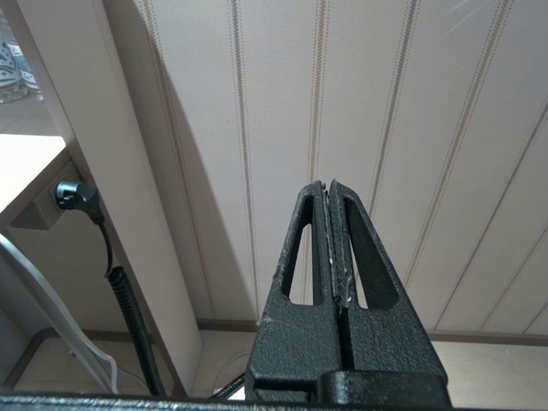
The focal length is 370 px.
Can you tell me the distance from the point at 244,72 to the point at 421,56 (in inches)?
10.73

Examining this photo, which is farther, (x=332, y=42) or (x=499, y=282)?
(x=499, y=282)

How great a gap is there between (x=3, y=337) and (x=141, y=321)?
1.990 feet

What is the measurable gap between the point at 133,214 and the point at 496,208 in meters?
0.677

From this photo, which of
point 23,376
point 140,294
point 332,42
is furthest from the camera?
point 23,376

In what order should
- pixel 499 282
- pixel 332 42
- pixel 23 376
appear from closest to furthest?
1. pixel 332 42
2. pixel 499 282
3. pixel 23 376

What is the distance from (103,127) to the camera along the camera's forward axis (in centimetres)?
49.9

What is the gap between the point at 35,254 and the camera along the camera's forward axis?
2.790 feet

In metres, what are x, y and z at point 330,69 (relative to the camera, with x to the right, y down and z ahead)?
(0.088, -0.212, 0.564)

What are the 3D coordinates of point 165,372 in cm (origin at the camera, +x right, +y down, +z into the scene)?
(-25.1, 38.9, 86.0)

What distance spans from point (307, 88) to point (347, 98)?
0.225 ft

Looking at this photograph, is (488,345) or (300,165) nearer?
(300,165)

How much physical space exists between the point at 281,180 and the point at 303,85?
0.632 feet

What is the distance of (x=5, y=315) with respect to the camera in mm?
945

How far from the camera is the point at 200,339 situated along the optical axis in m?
1.009

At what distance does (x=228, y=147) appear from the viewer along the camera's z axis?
0.669m

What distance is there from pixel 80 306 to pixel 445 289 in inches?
36.74

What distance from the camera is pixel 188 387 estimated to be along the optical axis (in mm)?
901

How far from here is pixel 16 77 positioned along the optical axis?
0.489 meters

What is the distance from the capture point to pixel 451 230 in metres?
0.749

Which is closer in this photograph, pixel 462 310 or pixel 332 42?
pixel 332 42

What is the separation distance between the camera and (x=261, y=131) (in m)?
0.643

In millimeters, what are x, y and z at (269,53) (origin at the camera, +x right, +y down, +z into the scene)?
(-7, -231, 557)
